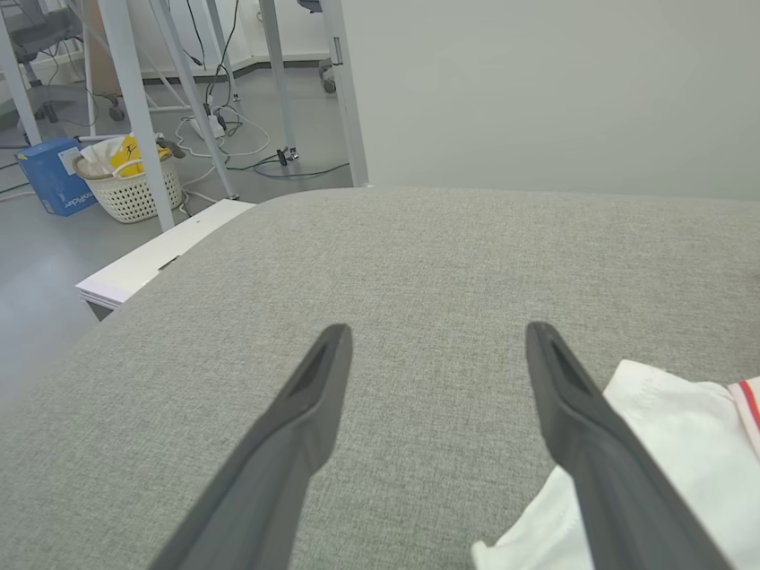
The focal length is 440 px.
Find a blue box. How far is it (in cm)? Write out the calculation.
Location: (65, 195)
Edges: (43, 141), (71, 213)
Apparent size = √((71 - 43)² + (213 - 141)²) = 77 px
Real size ≈ 22.0 cm
Distance from the camera = focal length · real size / apparent size = 440 · 22.0 / 77 = 125.7 cm
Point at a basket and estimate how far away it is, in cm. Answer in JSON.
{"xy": [121, 194], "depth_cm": 123.8}
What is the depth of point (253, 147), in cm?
174.9
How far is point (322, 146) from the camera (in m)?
1.702
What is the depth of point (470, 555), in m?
0.158
